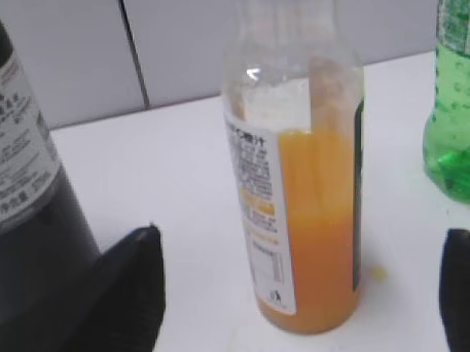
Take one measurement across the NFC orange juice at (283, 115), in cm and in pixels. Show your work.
Actual size ≈ 4.9 cm
Endpoints: (225, 118), (363, 111)
Size in the image = √((363 − 225)² + (118 − 111)²) = 138 px
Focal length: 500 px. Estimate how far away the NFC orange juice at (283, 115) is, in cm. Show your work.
Distance from the camera = focal length × actual size ÷ size in the image = 500 × 4.9 ÷ 138 = 17.8 cm
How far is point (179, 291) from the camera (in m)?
0.252
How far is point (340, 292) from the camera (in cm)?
22.0
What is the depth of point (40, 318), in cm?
7.9
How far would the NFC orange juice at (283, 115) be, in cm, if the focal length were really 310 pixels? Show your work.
Distance from the camera = focal length × actual size ÷ size in the image = 310 × 4.9 ÷ 138 = 11.0 cm
